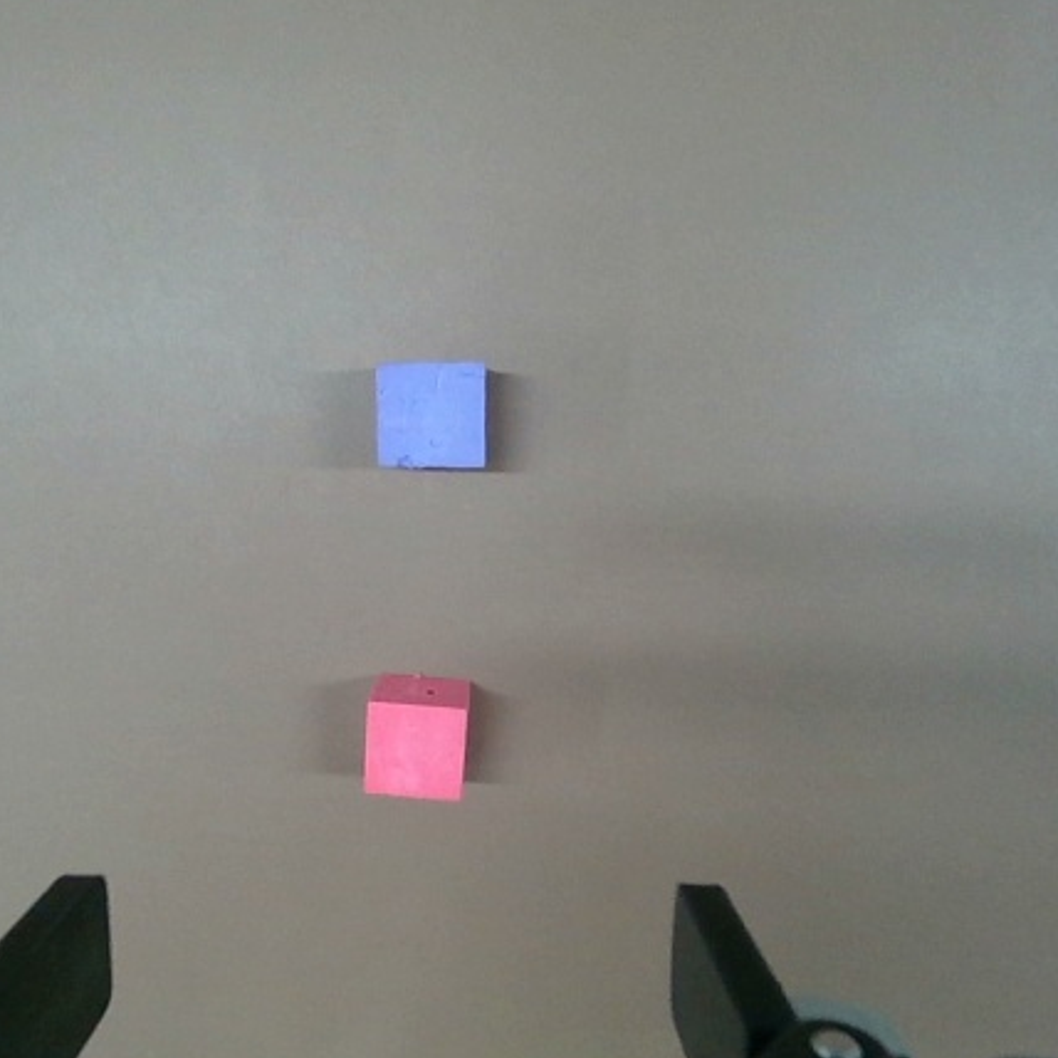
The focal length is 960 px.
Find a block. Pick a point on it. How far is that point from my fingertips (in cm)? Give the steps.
Where the fingertips would meet: at (392, 938), depth ≈ 16.4 cm
Block: at (414, 757), depth ≈ 58.1 cm
Ahead = object depth - fingertip depth = 58.1 - 16.4 = 41.7 cm
Right of the fingertips ≈ -1.3 cm
Down from the fingertips ≈ 4.7 cm
Total distance = √(ahead² + right² + down²) = √(41.7² + (-1.3)² + 4.7²) = 42.0 cm
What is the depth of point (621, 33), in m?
0.56
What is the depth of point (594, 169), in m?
0.57
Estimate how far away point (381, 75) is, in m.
0.57
